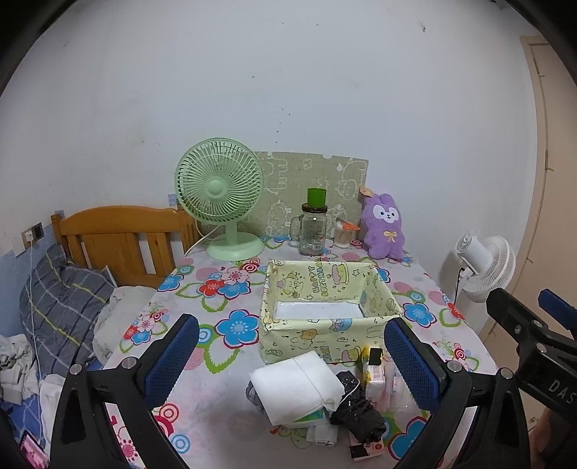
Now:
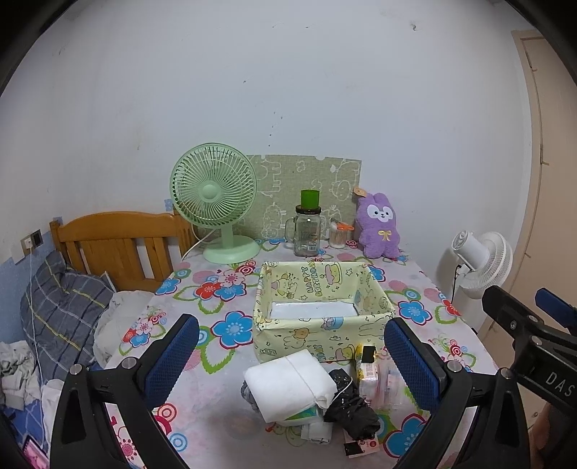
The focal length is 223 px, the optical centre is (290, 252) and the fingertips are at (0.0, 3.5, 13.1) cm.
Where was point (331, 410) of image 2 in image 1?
[338, 412]
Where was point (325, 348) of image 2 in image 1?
[332, 349]
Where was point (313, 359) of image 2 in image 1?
[321, 361]
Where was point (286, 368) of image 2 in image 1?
[293, 369]
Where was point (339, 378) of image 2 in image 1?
[346, 381]
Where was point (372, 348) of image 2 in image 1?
[379, 350]
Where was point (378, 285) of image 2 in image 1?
[385, 287]
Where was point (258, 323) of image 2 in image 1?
[265, 323]
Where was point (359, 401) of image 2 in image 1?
[366, 403]
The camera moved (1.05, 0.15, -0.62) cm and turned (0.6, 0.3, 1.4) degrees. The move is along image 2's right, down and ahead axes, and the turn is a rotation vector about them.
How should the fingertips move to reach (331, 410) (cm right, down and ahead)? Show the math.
Same point in image 1: (338, 412)
Lens distortion: too large to triangulate
Depth by eye ≈ 21.0 cm
Right of the camera ≈ 4.8 cm
Down from the camera ≈ 18.5 cm
From the fingertips = (right, down, depth) - fingertips = (4.8, 18.5, 21.0) - (0.0, 3.5, 13.1) = (4.8, 15.0, 7.9) cm
Is that point where the fingertips would close? no
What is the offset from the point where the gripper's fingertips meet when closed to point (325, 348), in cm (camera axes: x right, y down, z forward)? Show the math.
Same point in image 1: (332, 349)
Lens distortion: small
With the camera's turn undone = (332, 349) rotated by (-0.6, -0.3, -1.4) degrees = (333, 351)
Disparity in x = 333 - 325 = 8 px, too small to triangulate
Depth by eye ≈ 29.3 cm
Right of the camera ≈ 4.9 cm
Down from the camera ≈ 13.6 cm
From the fingertips = (right, down, depth) - fingertips = (4.9, 13.6, 29.3) - (0.0, 3.5, 13.1) = (4.9, 10.1, 16.2) cm
Is that point where the fingertips would close? no
